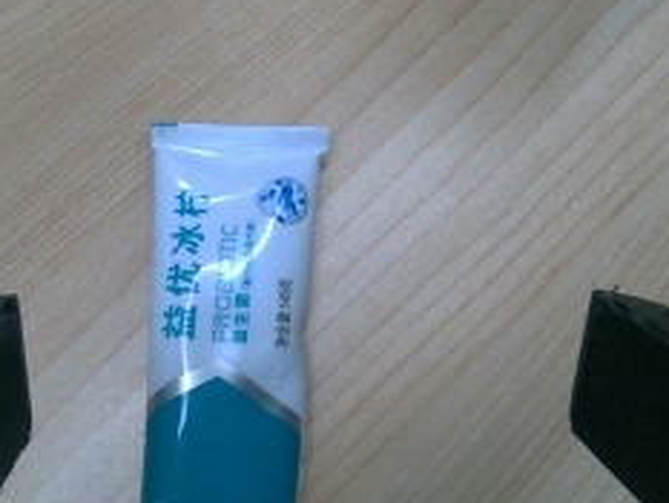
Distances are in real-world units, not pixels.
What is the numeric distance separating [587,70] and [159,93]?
0.378 feet

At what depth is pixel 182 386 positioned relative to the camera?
134mm

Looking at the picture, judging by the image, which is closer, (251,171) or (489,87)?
(251,171)

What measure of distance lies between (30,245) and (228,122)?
6.4 cm

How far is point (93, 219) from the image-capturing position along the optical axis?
162mm

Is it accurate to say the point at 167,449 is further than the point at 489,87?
No

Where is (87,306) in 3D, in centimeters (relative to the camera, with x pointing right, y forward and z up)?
(-6.5, 15.6, -1.4)

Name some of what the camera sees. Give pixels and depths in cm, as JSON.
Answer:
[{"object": "tube", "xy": [231, 372], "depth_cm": 13.7}]

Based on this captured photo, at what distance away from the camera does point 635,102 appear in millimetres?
178

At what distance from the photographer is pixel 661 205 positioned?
0.17 meters

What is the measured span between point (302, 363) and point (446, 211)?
5.6cm

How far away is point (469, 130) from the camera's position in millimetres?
174

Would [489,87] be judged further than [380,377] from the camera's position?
Yes

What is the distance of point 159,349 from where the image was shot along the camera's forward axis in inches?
5.40

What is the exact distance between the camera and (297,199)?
154 mm

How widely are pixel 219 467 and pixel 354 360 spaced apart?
0.04 meters

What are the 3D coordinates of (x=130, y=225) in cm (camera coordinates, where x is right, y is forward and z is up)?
(-5.5, 16.2, 0.7)

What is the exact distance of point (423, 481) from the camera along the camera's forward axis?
0.492 feet
